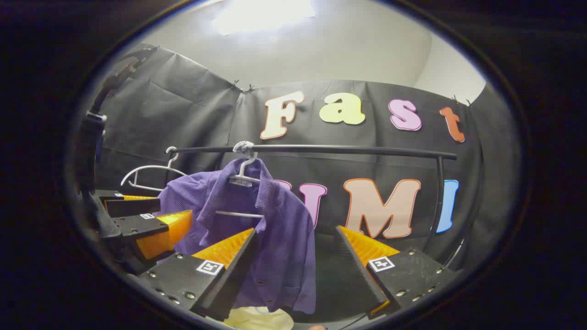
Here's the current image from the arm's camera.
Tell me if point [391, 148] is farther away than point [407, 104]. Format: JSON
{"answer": false}
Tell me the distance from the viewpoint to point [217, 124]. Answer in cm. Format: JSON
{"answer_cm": 80.0}
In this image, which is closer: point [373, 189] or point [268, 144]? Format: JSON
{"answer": "point [373, 189]"}
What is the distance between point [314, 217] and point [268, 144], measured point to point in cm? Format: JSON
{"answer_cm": 49.8}
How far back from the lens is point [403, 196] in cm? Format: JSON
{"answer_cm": 47.7}
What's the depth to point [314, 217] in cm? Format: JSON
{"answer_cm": 58.5}
